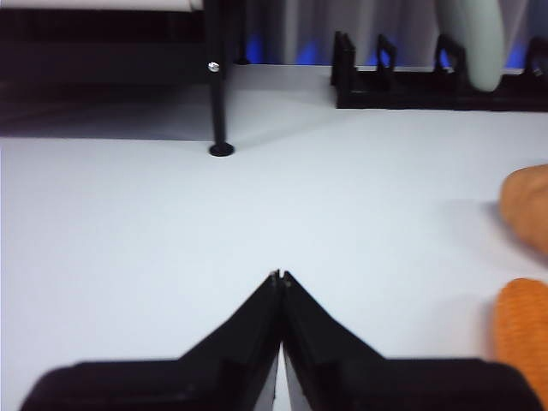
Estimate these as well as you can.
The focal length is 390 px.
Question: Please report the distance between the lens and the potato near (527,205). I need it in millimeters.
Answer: 285 mm

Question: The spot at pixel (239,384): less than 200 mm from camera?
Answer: Yes

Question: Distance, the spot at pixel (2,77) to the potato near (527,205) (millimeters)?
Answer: 461 mm

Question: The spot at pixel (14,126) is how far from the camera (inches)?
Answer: 18.6 in

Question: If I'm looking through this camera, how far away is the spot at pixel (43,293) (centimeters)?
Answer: 26.0 cm

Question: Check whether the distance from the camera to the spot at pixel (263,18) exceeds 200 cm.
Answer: No

